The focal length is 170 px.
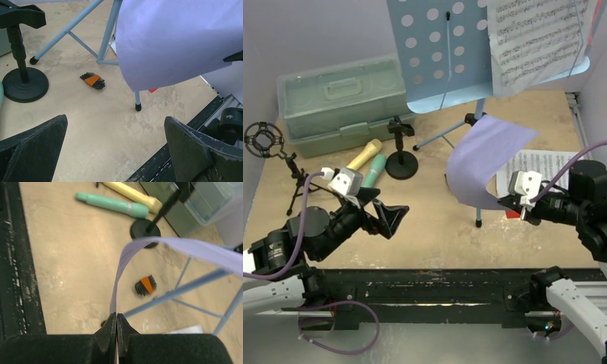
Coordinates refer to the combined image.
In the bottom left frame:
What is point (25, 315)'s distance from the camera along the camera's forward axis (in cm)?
38.4

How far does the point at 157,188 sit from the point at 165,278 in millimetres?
309

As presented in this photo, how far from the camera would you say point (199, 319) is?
528 millimetres

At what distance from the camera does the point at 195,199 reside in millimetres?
513

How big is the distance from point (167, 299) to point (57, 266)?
289 mm

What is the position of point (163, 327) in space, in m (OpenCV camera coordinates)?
(0.118, 0.155, 0.479)

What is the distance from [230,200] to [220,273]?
30.3 cm

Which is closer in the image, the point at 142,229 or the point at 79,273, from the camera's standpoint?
the point at 79,273

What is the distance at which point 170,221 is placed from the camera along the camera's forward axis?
24.27 inches

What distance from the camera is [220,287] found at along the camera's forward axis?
0.605m

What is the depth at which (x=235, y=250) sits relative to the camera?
291 mm

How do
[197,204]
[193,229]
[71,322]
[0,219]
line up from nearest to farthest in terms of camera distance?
[71,322], [0,219], [197,204], [193,229]

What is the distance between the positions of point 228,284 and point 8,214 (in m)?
0.739

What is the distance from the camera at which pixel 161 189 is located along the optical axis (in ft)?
1.879

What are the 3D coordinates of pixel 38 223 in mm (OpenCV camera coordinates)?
(-232, -136, 470)

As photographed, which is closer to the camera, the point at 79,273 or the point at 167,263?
the point at 79,273

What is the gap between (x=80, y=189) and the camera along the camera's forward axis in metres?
0.559
